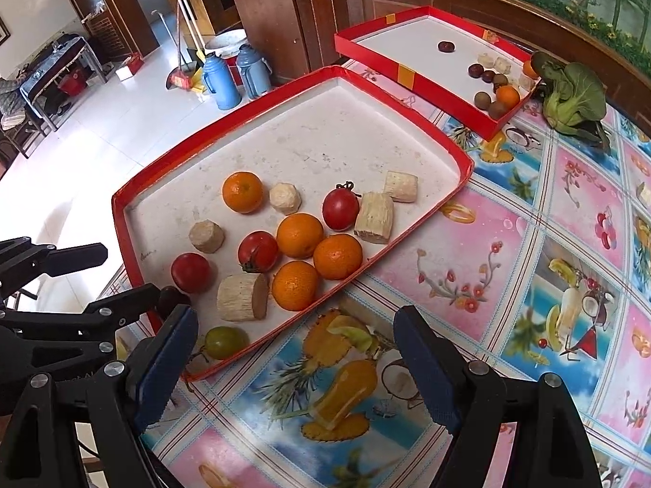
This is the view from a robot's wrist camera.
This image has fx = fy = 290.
If the green fruit located at (224, 341) were slid straight up to the top edge of the photo, would it still be in the right half?
[1] yes
[2] no
2
To push the green fruit located at (224, 341) off the farther of the photo's left and right edges, which side of it do I poke, left or right?
[1] left
[2] right
1
